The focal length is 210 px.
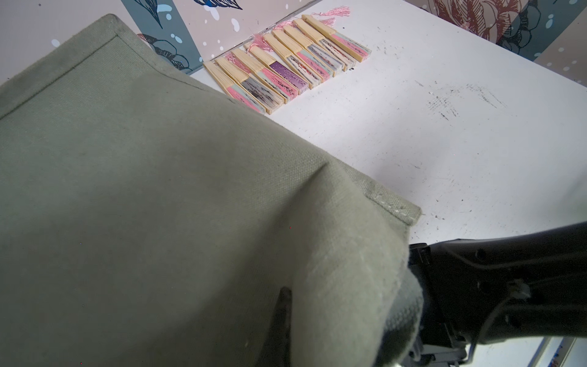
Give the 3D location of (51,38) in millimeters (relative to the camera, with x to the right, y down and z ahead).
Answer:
(-398, -220, 338)

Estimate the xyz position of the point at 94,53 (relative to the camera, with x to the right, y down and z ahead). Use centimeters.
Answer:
(-15.3, -9.2, 15.8)

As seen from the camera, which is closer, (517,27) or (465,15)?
(517,27)

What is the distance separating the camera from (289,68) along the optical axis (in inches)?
17.82

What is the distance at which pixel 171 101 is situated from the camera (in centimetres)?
14.8

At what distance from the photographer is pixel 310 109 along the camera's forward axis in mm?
410

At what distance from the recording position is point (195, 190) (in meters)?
0.119

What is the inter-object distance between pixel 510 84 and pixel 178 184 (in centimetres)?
61.5

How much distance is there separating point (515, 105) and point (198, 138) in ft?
1.838

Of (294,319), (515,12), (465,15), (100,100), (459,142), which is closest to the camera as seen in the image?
(294,319)

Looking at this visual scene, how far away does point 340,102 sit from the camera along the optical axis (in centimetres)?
41.4

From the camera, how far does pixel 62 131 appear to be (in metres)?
0.134

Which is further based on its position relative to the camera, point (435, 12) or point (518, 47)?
point (435, 12)

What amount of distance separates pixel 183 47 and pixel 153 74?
0.396 metres

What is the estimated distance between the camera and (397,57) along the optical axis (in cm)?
46.3

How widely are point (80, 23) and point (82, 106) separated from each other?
1.180 feet

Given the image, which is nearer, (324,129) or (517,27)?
(324,129)

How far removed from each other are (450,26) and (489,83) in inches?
7.47

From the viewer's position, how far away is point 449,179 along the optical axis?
0.335 metres

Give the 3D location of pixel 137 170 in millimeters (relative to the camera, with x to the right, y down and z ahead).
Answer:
(-95, -6, 126)

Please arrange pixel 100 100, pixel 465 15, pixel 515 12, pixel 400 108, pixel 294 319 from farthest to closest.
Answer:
pixel 465 15 → pixel 515 12 → pixel 400 108 → pixel 100 100 → pixel 294 319

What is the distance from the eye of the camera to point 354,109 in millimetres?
404

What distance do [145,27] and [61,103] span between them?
1.230 feet
